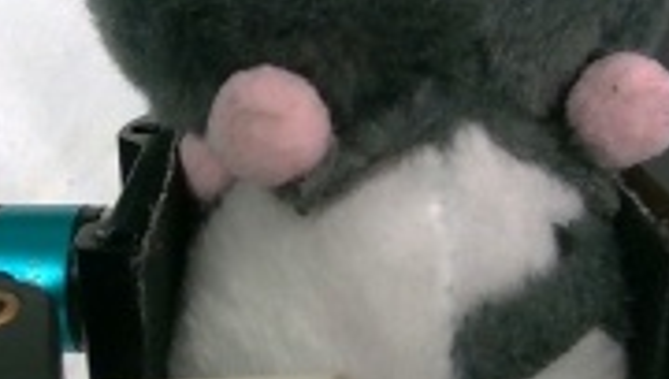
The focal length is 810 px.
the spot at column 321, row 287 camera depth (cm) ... 8
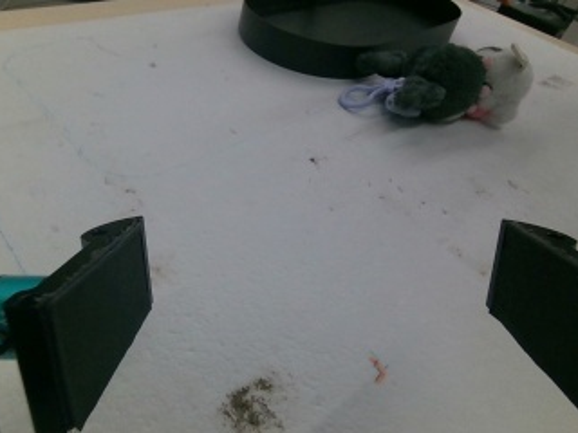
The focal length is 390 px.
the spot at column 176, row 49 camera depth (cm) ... 34
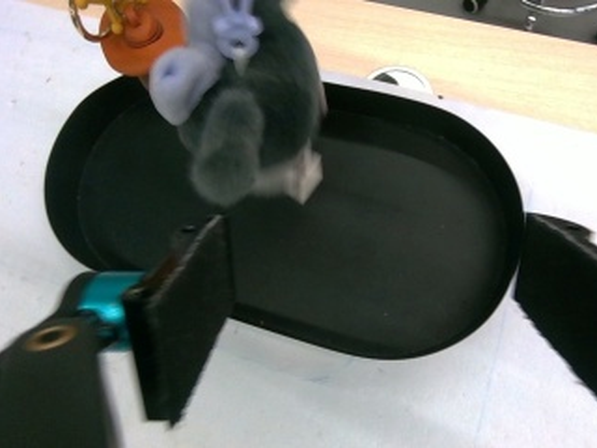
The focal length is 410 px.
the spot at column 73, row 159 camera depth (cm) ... 29
